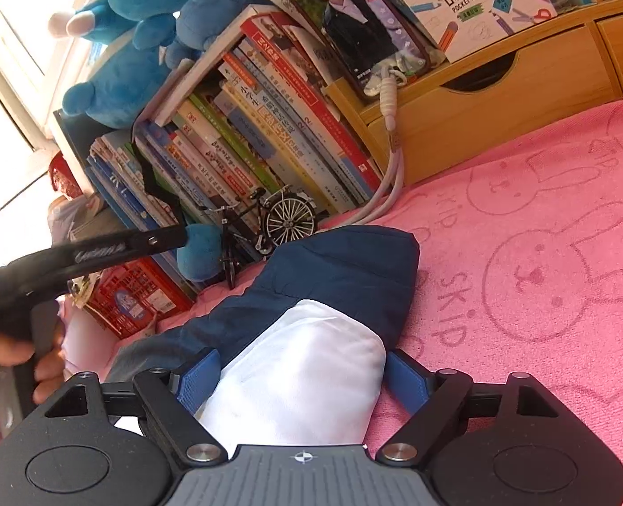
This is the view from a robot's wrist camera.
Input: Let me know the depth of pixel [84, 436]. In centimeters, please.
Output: It's 5.0 cm away.
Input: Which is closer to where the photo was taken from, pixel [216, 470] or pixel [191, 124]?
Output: That's pixel [216, 470].
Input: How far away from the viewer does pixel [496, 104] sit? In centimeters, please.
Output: The camera is 22.2 cm from pixel [496, 104].
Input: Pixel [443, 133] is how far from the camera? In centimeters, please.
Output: The depth is 25.5 cm.
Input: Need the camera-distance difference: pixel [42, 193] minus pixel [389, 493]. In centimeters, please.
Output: Pixel [42, 193] is 63.9 cm farther back.
